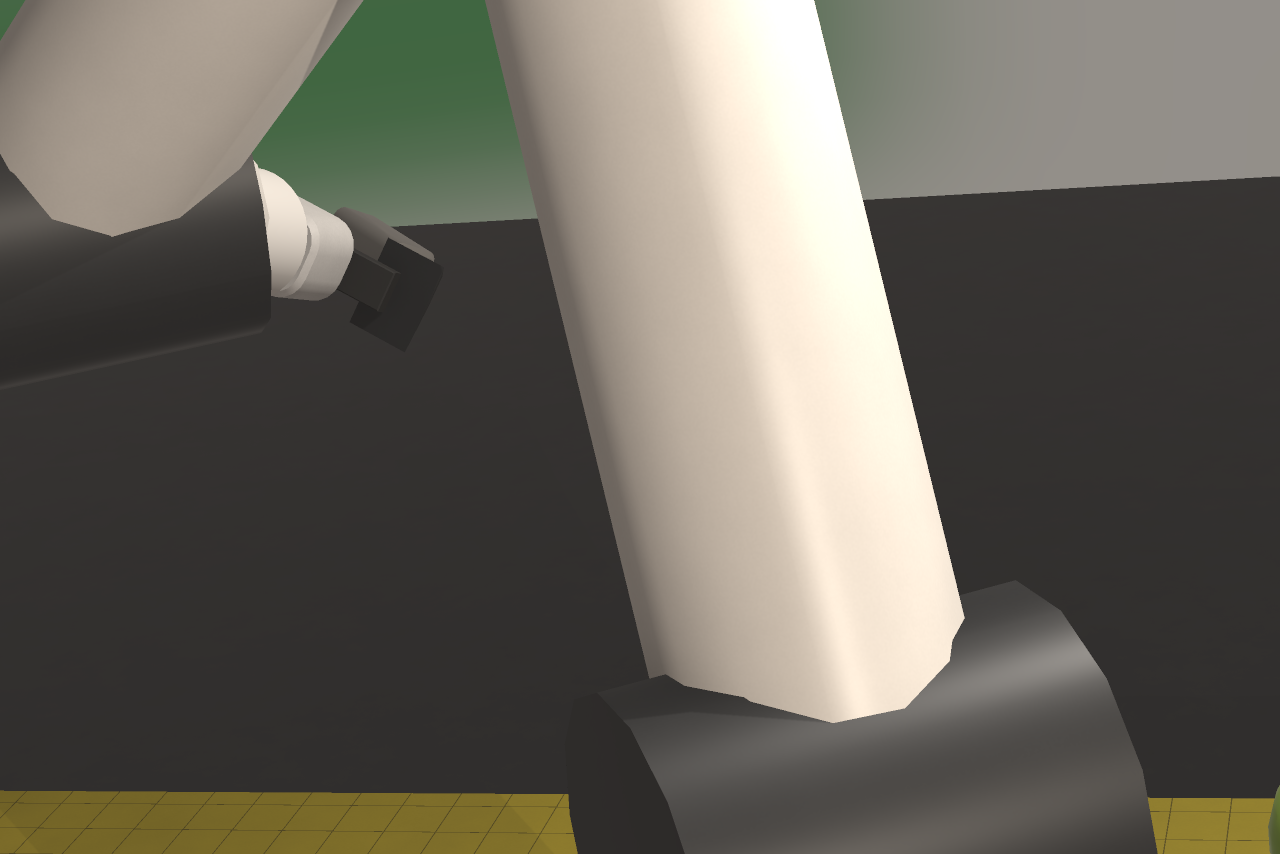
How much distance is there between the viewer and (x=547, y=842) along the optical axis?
111.7cm

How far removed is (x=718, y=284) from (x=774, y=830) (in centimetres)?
12.8

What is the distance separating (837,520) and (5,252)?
0.293 m

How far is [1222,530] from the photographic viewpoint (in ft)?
12.028

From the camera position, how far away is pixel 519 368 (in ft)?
15.669

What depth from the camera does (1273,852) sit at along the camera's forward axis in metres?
0.958

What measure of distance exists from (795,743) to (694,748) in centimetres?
2.4

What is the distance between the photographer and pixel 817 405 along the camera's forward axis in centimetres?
64.3

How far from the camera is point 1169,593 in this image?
11.445 feet

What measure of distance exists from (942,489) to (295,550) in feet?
3.159

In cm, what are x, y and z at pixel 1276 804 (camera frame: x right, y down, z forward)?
(22.5, 13.3, 96.0)

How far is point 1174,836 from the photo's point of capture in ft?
3.462

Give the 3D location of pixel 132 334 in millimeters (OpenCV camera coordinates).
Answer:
(-157, -29, 838)

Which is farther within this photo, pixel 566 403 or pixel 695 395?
pixel 566 403

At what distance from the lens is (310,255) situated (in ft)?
3.196

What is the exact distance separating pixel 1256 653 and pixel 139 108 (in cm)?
268.7

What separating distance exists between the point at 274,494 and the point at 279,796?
3138mm

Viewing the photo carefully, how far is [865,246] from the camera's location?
2.187 feet

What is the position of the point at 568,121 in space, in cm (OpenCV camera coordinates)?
(-1.7, -7.3, 65.2)

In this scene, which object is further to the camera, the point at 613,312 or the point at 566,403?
the point at 566,403

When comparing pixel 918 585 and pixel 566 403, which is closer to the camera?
pixel 918 585
